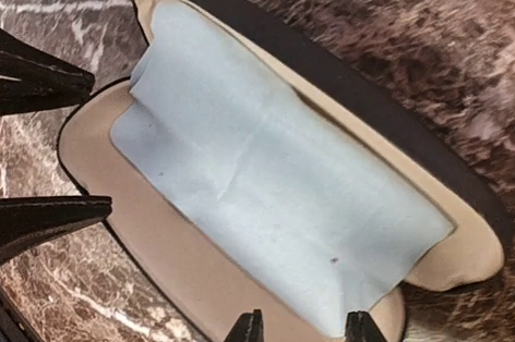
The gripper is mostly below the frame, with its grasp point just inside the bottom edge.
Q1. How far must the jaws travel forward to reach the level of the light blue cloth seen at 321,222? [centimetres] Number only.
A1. 4.0

